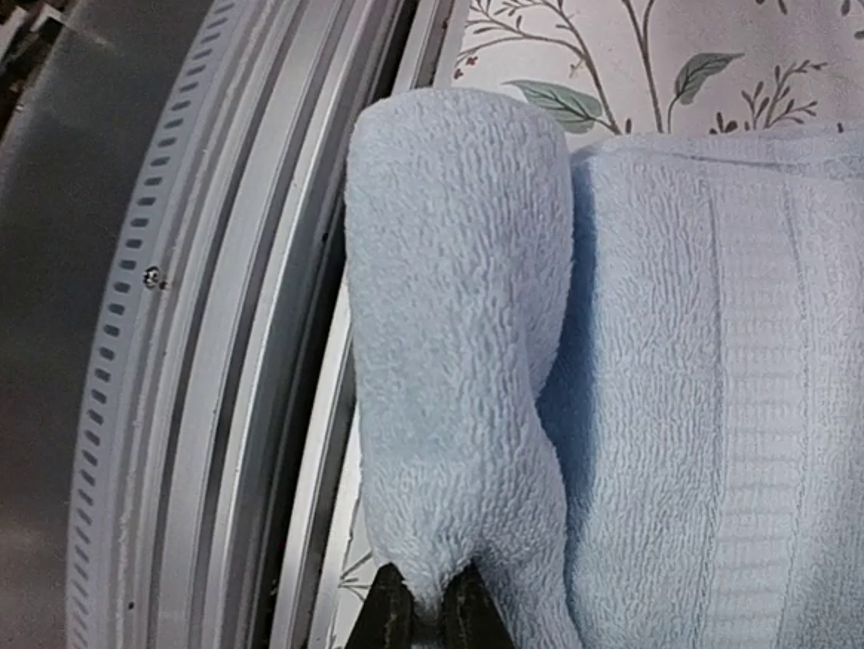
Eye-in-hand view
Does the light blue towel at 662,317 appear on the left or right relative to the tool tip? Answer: right
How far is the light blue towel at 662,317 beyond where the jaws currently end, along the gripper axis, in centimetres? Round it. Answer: 3 centimetres
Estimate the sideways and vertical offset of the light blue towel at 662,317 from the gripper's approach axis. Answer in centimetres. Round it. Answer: 5 centimetres to the right and 5 centimetres up
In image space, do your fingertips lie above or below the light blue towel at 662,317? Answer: below
